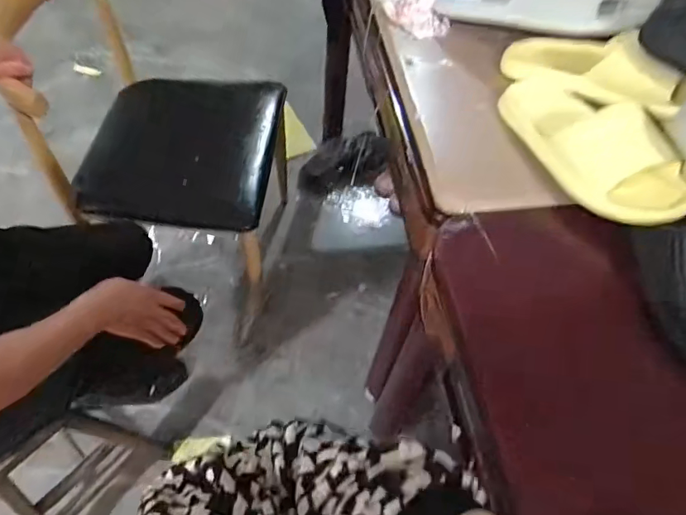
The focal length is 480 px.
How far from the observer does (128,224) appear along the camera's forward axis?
989mm

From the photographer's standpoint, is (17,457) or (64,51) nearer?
(17,457)

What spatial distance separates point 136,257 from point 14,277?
0.23 m

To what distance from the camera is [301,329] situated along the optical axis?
1.33 m

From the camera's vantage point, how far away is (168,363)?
3.875ft

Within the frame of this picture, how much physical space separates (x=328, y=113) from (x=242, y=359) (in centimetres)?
85.8

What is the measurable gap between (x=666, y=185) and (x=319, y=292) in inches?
38.57

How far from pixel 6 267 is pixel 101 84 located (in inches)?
51.41

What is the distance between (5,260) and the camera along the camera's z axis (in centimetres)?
83.1

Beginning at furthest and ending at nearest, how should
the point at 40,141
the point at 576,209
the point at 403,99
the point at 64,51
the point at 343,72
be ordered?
the point at 64,51 > the point at 343,72 > the point at 40,141 > the point at 403,99 > the point at 576,209

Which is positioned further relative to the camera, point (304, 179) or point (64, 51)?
point (64, 51)

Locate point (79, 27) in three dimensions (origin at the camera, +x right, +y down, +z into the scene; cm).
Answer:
(-119.5, -104.1, 206.4)

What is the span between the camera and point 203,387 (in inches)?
47.05

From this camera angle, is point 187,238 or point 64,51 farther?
point 64,51

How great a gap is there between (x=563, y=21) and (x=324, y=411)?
2.884 feet

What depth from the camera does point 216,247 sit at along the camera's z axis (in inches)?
55.11

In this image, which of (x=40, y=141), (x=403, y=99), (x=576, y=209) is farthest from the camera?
(x=40, y=141)

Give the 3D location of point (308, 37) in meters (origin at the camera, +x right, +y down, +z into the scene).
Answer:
(-0.127, -0.773, 1.671)

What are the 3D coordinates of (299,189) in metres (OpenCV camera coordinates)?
(-0.152, -0.235, 1.635)

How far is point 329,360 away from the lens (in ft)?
4.12

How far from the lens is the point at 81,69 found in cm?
183.5

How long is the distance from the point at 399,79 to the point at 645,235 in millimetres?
362

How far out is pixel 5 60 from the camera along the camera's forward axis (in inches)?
27.81
